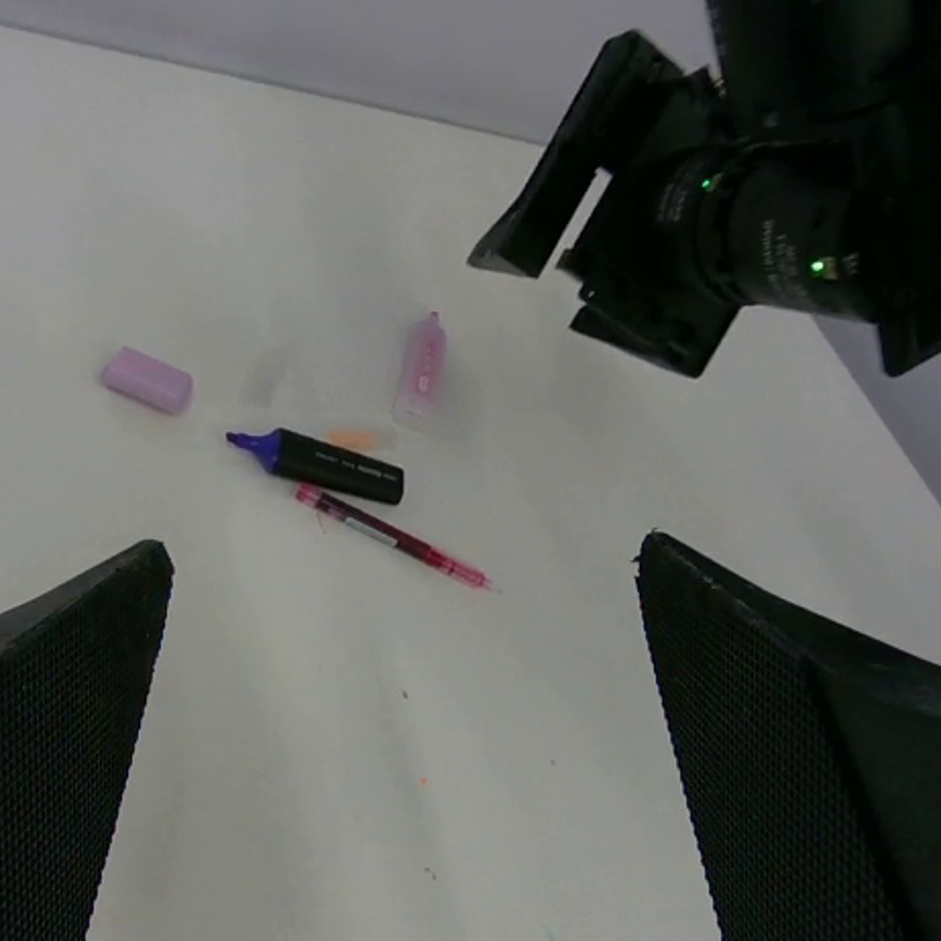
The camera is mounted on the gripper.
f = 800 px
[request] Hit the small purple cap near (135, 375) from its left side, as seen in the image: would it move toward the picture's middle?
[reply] Yes.
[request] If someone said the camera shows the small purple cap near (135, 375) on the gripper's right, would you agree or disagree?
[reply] Disagree.
